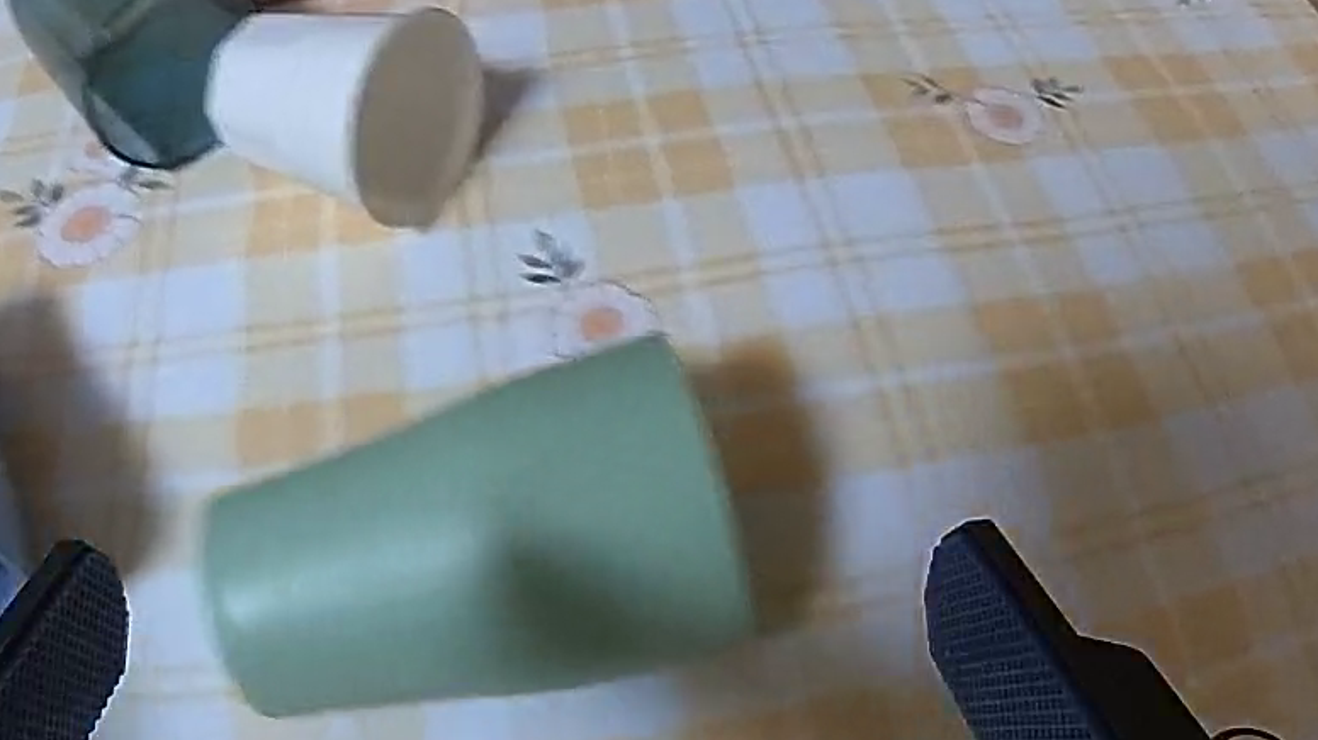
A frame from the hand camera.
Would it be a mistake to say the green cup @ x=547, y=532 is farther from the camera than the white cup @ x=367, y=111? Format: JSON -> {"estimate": "yes"}
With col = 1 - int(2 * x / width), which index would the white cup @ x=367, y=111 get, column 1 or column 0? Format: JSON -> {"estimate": "column 1"}
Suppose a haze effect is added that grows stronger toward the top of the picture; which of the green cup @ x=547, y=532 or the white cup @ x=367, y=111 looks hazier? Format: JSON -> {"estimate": "the white cup"}
